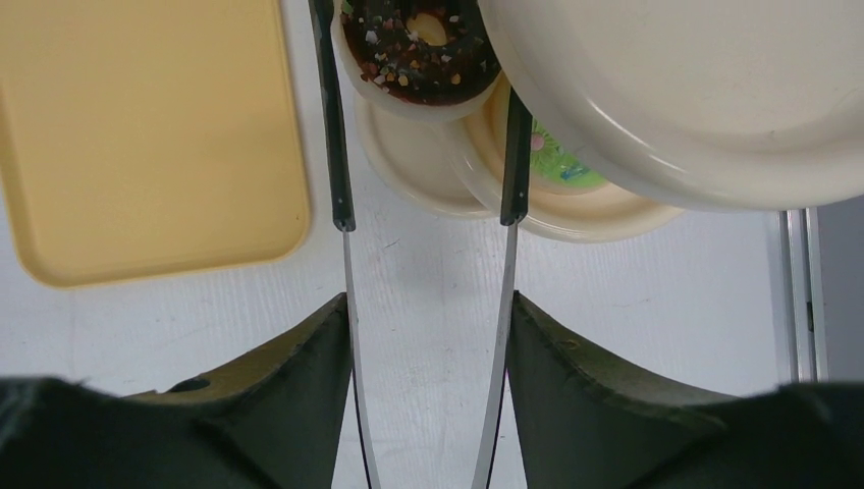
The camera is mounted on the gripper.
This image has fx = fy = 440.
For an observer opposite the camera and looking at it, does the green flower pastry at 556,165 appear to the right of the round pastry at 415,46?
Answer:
no
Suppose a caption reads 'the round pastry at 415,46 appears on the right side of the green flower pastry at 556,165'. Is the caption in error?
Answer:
yes
